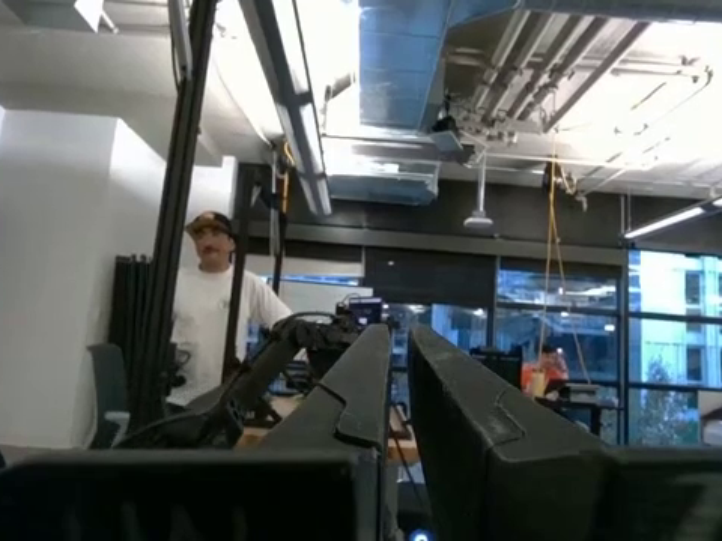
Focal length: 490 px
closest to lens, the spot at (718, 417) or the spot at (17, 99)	The spot at (17, 99).
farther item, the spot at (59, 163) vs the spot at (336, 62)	The spot at (59, 163).
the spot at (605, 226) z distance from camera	484 centimeters.
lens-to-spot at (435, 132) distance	352 centimeters.
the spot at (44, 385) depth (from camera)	351 centimeters.
